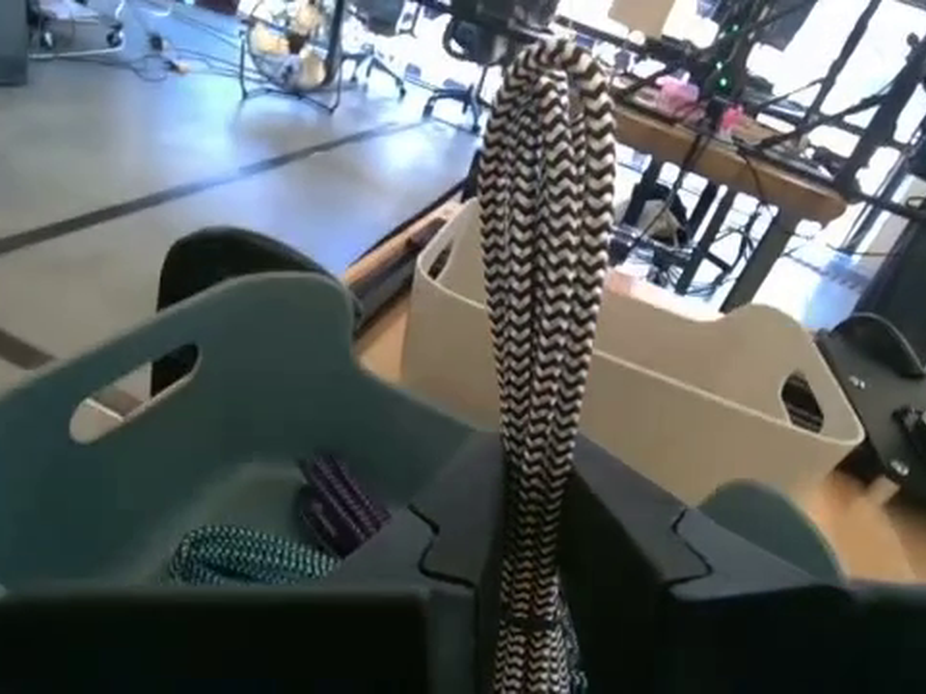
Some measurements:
Since the teal bin near <47, 509> won't move, the white bin near <685, 411> must go to the left in the image to meet it.
The vertical direction in the image that takes the gripper toward the teal bin near <47, 509> is down.
